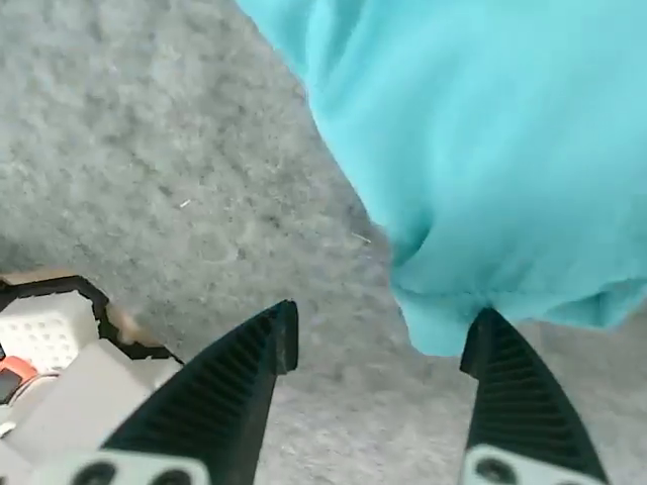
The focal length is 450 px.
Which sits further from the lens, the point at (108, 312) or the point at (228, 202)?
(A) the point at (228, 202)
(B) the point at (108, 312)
B

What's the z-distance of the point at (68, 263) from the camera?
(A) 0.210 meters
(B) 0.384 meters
A

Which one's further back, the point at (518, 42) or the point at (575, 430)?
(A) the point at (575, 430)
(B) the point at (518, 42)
B

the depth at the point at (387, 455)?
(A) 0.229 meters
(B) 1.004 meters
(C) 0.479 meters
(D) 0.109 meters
A

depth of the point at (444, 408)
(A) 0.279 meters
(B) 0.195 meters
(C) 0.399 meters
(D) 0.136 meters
B

